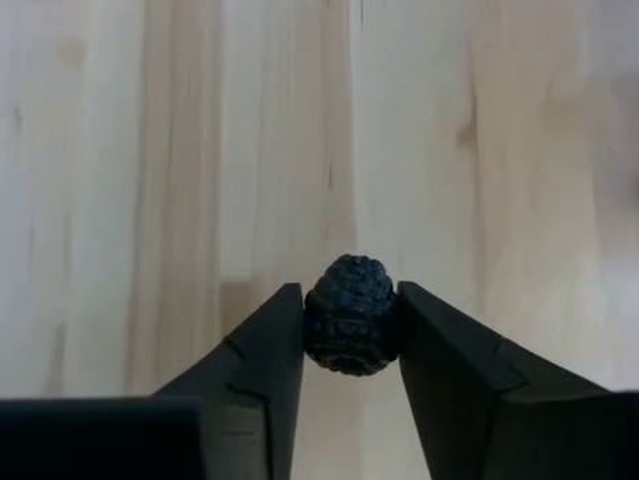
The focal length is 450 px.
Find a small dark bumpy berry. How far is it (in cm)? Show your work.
Position in the image: (350, 313)
Endpoints: (351, 254), (351, 374)
Apparent size = 374 − 254 = 120 px
True size ≈ 2.6 cm
Distance from the camera = focal length × true size / apparent size = 450 × 2.6 / 120 = 9.8 cm
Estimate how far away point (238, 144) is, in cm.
14.4
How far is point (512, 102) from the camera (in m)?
0.16
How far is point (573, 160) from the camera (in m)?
0.16
